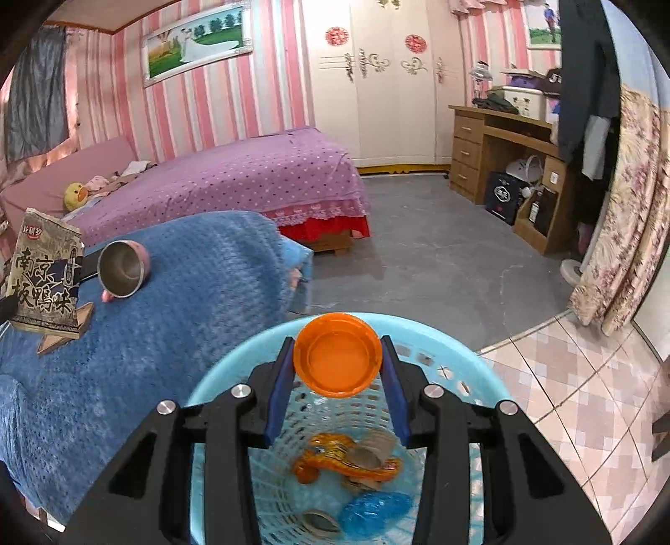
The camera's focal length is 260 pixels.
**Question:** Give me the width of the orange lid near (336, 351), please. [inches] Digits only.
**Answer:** 1.5

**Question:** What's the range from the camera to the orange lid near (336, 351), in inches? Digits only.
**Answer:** 4.5

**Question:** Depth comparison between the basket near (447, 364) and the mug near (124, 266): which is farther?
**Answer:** mug

